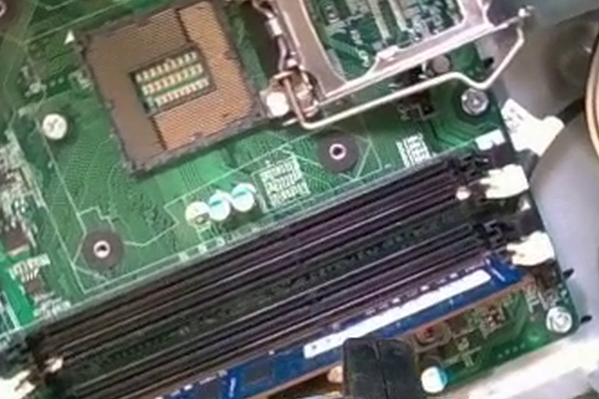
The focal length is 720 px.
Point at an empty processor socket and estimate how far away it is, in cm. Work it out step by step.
Pixel: (166, 83)
Opposite edges: (145, 16), (198, 148)
Span in the image = √((198 − 145)² + (148 − 16)²) = 142 px
Real span ≈ 4.0 cm
Distance = focal length × real span / span in the image = 720 × 4.0 / 142 = 20.3 cm
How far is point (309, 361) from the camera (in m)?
0.19
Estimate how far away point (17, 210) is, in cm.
20.7
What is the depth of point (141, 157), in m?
0.20
